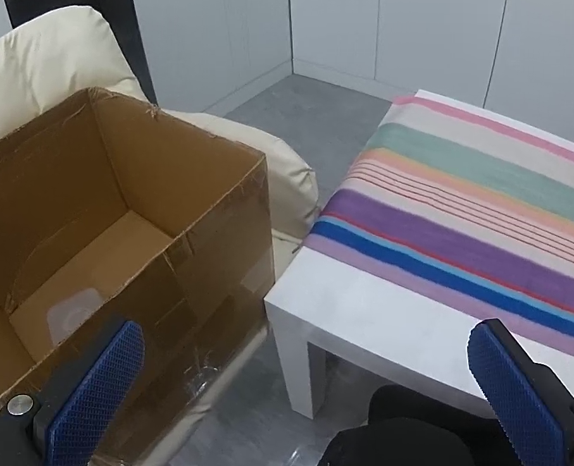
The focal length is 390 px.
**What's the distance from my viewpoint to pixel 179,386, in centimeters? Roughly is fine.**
It's 34 cm away.

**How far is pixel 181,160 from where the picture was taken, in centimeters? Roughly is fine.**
I'd estimate 39 cm.

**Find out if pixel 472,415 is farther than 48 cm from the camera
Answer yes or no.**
No

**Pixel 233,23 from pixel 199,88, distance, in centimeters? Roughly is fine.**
About 28 cm.

